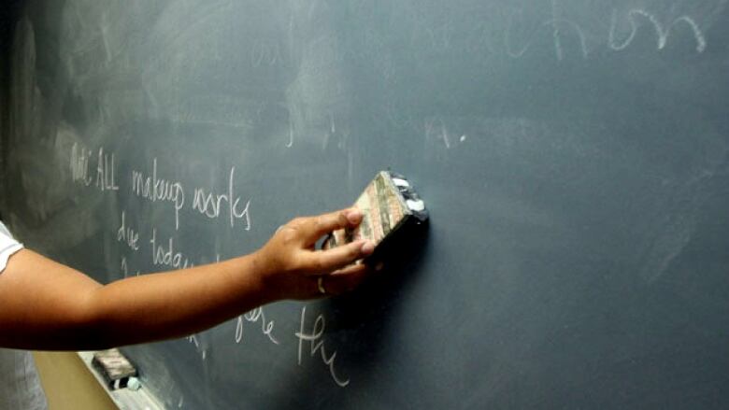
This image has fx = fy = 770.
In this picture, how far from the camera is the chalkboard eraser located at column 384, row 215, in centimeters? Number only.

75.3

